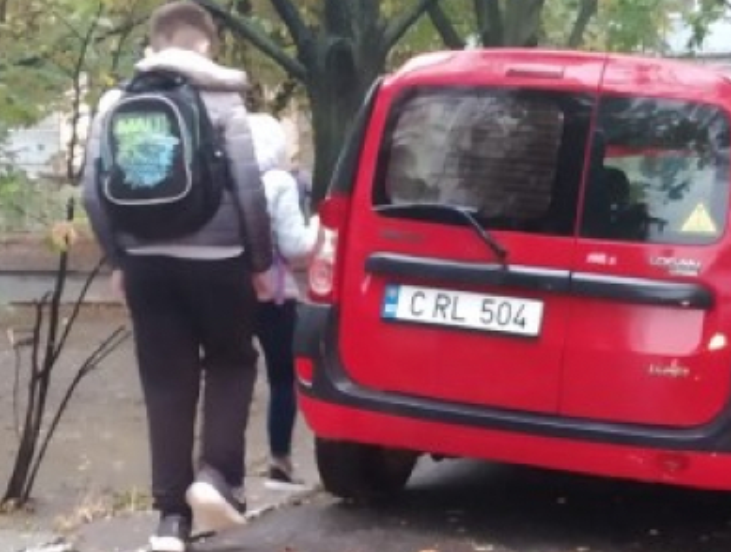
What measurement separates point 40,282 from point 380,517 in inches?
821

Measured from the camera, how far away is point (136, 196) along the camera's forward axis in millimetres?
5623

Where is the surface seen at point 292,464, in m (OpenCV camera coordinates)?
(-0.37, 0.97, 8.10)

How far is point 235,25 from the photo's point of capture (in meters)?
11.2

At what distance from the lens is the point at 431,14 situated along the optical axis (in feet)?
50.6

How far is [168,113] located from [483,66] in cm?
137

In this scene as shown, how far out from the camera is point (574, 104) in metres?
6.16

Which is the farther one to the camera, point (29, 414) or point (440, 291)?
point (29, 414)

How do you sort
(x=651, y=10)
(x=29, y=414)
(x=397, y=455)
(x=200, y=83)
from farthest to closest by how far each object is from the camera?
1. (x=651, y=10)
2. (x=29, y=414)
3. (x=397, y=455)
4. (x=200, y=83)

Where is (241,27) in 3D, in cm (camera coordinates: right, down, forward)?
(-86, -174, 1125)

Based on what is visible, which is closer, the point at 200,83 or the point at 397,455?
the point at 200,83

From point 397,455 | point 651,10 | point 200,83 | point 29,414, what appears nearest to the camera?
point 200,83

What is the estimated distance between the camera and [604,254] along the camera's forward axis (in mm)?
6006

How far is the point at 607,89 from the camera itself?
20.1 ft

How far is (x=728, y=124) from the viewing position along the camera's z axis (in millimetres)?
5997

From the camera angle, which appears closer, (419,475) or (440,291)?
(440,291)

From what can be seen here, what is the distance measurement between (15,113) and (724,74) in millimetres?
4068

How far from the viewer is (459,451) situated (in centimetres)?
623

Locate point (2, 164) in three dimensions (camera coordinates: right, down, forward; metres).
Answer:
(-1.92, -0.59, 8.60)

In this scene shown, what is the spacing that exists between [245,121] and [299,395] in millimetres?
1251

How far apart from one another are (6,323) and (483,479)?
15.1 feet

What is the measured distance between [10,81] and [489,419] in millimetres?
3657

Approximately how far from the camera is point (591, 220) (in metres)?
6.07
